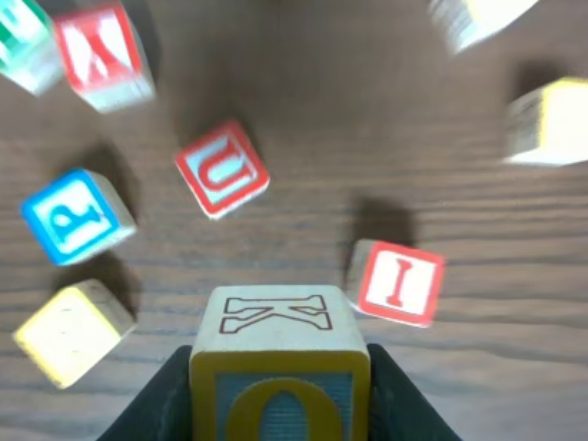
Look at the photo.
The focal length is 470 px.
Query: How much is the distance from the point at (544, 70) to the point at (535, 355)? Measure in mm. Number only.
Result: 141
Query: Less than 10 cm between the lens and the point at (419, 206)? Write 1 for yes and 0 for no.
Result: 0
